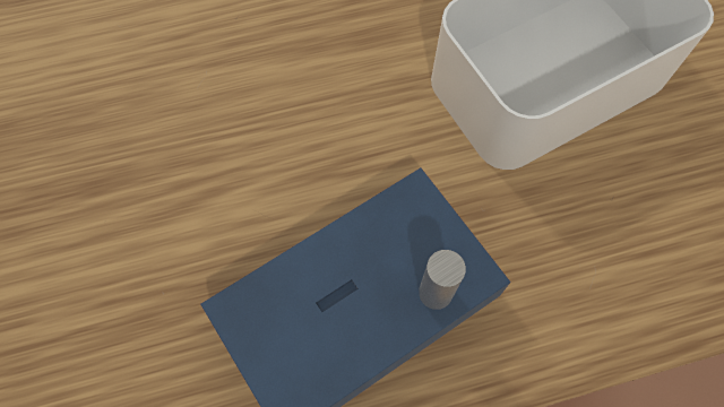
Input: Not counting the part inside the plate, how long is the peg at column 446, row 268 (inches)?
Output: roughly 2 inches
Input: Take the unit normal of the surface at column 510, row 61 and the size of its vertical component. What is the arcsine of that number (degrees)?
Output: roughly 90 deg
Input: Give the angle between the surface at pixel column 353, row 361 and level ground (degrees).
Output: roughly 0 deg
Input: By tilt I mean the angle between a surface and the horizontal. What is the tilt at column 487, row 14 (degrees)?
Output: roughly 90 deg
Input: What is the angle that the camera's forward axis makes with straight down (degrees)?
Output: roughly 23 deg
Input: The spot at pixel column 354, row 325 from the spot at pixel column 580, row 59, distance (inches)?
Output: roughly 10 inches
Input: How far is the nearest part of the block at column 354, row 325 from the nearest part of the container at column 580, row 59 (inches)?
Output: roughly 2 inches
